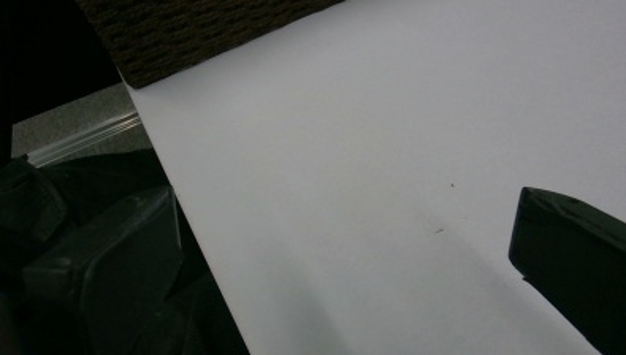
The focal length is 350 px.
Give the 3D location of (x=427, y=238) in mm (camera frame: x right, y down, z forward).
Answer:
(64, 34, 193)

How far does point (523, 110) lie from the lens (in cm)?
24.8

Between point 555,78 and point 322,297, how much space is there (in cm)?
24.7

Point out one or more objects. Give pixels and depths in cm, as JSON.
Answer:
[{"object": "bare white table", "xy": [376, 106], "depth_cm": 26.9}]

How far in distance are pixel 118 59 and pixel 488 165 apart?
0.974 feet

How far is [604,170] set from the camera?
0.683 feet

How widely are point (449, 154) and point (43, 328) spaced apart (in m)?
0.224

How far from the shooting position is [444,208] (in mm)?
204

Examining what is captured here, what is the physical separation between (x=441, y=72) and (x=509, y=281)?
18.2 centimetres

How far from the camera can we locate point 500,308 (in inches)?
6.52

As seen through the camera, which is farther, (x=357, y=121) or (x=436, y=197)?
(x=357, y=121)

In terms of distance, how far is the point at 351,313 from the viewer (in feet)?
0.566

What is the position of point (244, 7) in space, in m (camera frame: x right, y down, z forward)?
(-0.063, -0.159, 0.320)

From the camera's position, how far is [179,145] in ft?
0.870

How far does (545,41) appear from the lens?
0.299 m

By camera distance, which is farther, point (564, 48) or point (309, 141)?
point (564, 48)

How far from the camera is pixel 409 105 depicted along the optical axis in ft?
0.870

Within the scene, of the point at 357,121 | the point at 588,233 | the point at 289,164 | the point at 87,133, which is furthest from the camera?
the point at 87,133
